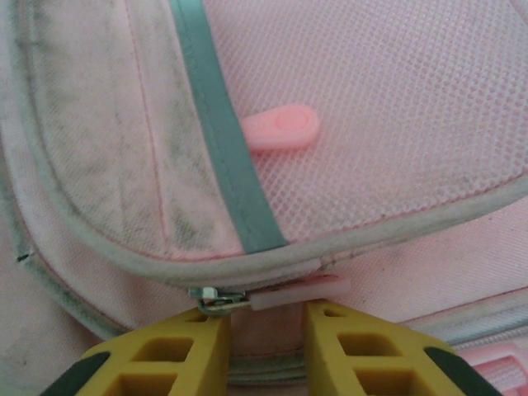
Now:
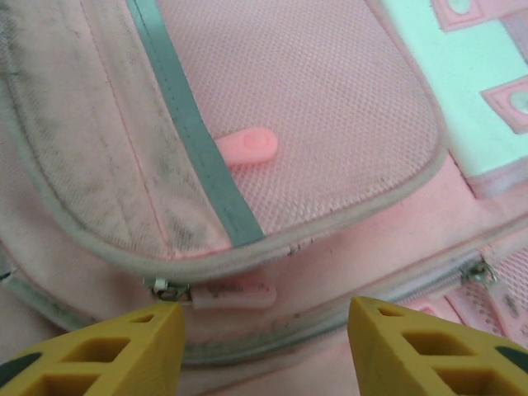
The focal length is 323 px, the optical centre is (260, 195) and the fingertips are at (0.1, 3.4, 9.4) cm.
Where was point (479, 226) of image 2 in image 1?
out of view
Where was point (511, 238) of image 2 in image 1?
out of view
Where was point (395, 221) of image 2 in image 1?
[475, 240]
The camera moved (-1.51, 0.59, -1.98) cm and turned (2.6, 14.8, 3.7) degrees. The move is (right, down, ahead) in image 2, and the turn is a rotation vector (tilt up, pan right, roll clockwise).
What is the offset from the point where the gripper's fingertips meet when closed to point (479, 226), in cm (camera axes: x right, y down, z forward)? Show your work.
In image 1: out of view, so can't triangulate
Estimated depth ≈ 13.4 cm
Right of the camera = (x - centre x) × depth / focal length = (479 - 260) × 13.4 / 323 = 9.1 cm
Down from the camera = (y - centre y) × depth / focal length = (226 - 195) × 13.4 / 323 = 1.3 cm
Offset = (right, down, depth) - fingertips = (9.1, 1.3, 13.4) - (0.1, 3.4, 9.4) = (9.0, -2.1, 4.0) cm
Is that point where the fingertips would close? no
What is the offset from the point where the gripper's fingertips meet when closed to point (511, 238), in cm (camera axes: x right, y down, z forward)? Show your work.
In image 1: out of view, so can't triangulate
Estimated depth ≈ 13.6 cm
Right of the camera ≈ 10.8 cm
Down from the camera ≈ 1.8 cm
Offset = (right, down, depth) - fingertips = (10.8, 1.8, 13.6) - (0.1, 3.4, 9.4) = (10.7, -1.6, 4.2) cm
Is that point where the fingertips would close? no
